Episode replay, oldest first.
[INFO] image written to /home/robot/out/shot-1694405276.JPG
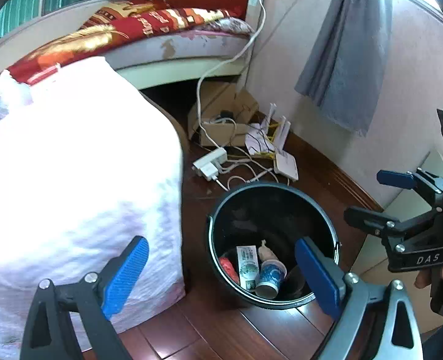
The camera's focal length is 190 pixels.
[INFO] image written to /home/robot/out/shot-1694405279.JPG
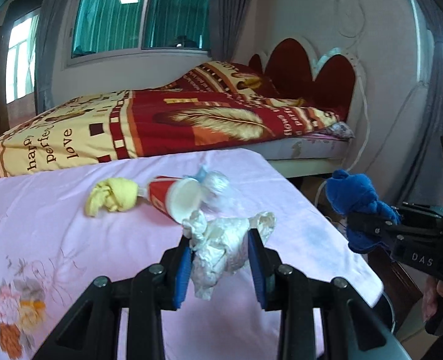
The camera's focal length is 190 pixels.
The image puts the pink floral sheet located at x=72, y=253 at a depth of 20.3 cm.
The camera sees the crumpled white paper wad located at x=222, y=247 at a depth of 10.7 cm.
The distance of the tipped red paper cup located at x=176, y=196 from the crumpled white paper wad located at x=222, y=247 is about 17.8 cm.
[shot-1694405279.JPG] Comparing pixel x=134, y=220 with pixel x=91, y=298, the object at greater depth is pixel x=134, y=220.
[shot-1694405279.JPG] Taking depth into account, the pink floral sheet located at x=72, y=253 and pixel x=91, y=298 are 24.6 cm apart.
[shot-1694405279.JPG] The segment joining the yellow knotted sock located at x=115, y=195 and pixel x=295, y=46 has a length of 154.7 cm.
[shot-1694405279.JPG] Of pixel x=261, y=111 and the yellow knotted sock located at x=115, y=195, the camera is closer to the yellow knotted sock located at x=115, y=195.
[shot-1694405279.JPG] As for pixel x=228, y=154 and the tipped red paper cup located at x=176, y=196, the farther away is pixel x=228, y=154.
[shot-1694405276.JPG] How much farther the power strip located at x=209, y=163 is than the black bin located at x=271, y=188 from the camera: 29.8 cm.
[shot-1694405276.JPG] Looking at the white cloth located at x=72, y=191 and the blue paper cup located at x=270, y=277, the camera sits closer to the white cloth.
